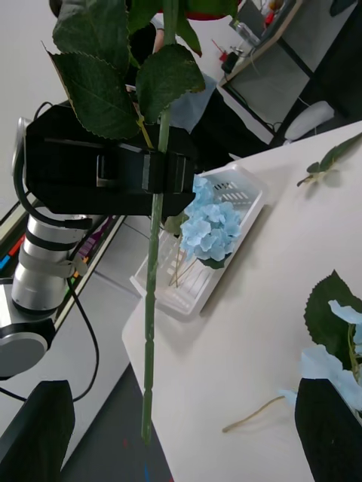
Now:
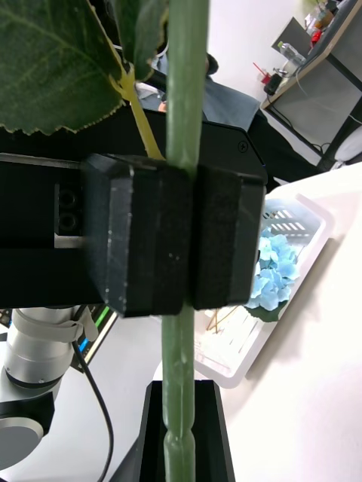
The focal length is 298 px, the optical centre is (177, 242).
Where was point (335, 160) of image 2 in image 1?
[285, 139]
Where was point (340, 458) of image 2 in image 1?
[261, 351]
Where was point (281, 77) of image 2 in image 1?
[237, 55]
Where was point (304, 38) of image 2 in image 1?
[258, 19]
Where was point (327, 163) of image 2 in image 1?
[278, 142]
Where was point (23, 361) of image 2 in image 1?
[29, 292]
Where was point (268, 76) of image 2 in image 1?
[225, 54]
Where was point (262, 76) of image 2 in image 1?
[220, 53]
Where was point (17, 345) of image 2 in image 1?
[24, 279]
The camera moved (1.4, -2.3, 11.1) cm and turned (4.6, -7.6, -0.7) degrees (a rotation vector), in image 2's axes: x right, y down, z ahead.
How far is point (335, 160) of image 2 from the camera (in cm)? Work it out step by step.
Match in image 1: (285, 139)
Lens distortion: small
With the camera's turn undone = (285, 139) rotated by (-4.6, 7.6, 0.7) degrees = (330, 162)
Shift in x = 330 - 335 = -5 px, too small to triangulate
Depth by eye ≈ 230.5 cm
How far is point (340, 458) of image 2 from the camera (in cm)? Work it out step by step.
Match in image 1: (261, 351)
Lens distortion: too large to triangulate
Depth by eye ≈ 31.6 cm
